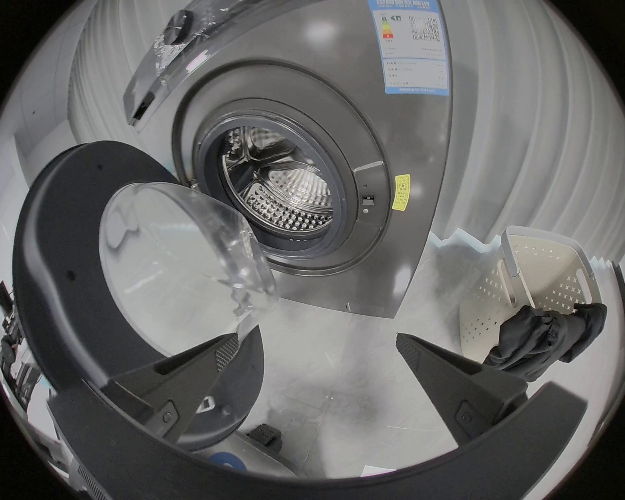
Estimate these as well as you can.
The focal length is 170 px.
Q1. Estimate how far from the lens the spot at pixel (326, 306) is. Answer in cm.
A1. 61.1 centimeters

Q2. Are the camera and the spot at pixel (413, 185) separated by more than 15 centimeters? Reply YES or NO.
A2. YES

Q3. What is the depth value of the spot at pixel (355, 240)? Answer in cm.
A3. 31.4 centimeters

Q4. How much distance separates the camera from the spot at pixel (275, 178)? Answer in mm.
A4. 564 millimeters

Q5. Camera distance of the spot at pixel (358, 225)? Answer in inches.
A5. 11.3 inches

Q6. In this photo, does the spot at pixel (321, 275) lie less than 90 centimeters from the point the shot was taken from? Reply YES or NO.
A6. YES

